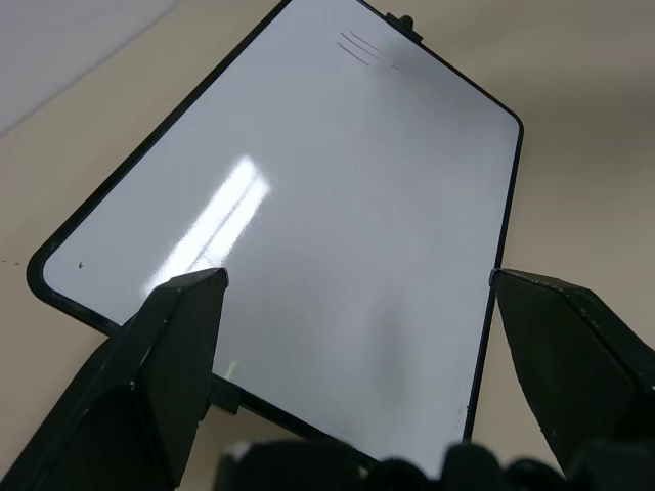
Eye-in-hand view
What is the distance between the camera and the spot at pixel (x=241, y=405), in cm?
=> 13.4 centimeters
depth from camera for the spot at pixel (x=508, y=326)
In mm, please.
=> 94 millimeters
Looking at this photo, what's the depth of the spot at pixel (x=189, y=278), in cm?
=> 8.9 centimeters
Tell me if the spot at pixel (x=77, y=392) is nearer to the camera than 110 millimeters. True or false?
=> true
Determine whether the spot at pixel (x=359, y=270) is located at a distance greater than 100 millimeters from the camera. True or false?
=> true
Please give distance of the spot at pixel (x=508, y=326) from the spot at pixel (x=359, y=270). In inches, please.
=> 3.5 inches
